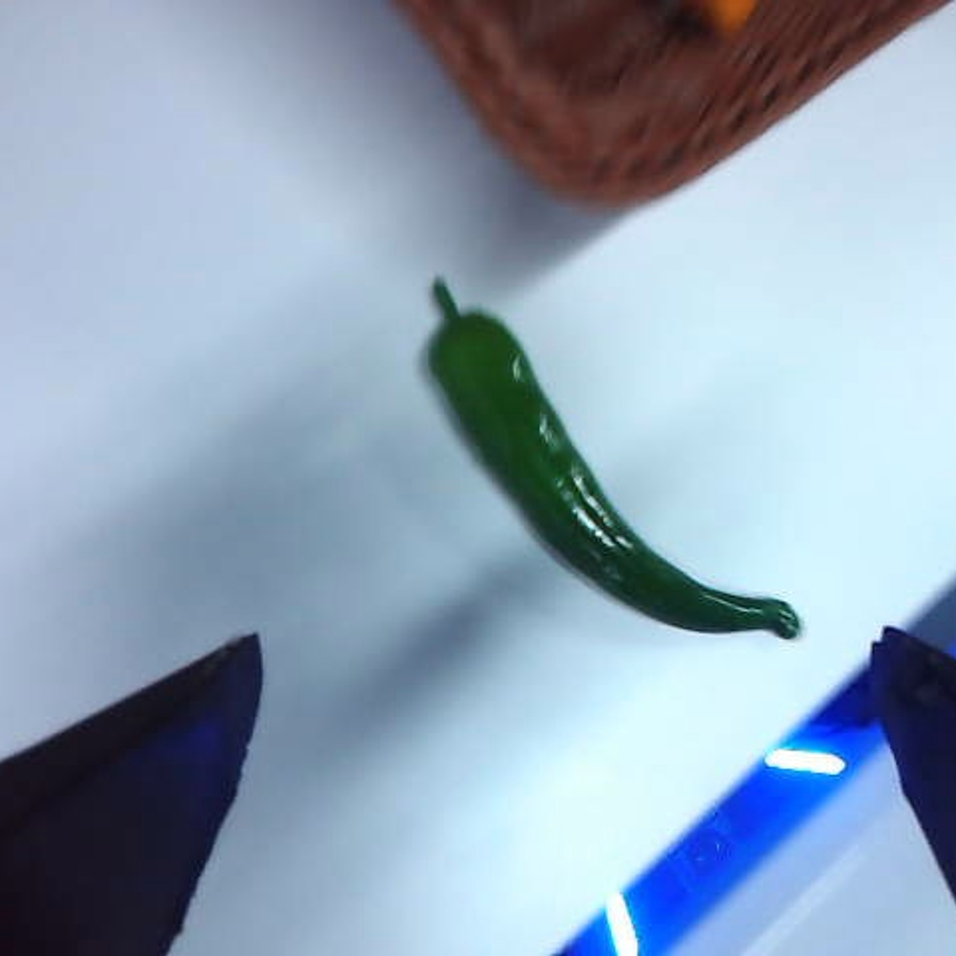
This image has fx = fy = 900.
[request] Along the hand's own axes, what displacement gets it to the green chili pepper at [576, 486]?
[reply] Right: 0.1 cm, down: 3.5 cm and forward: 17.2 cm.
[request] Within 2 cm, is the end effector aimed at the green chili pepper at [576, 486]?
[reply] No.
